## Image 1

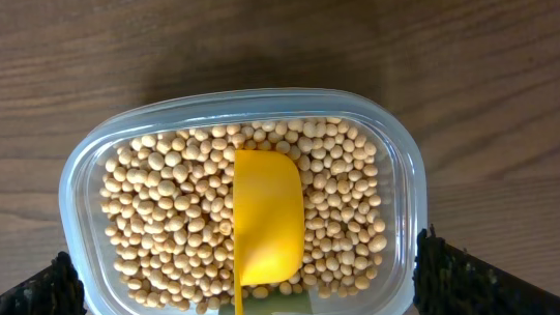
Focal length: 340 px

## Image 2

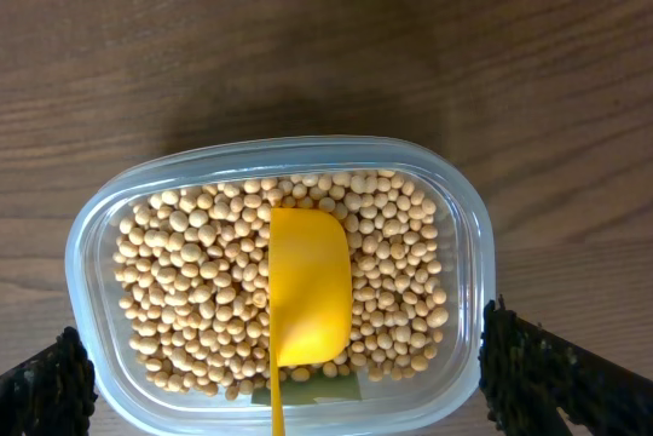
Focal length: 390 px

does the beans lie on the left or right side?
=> left
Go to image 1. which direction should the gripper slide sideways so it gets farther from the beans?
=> right
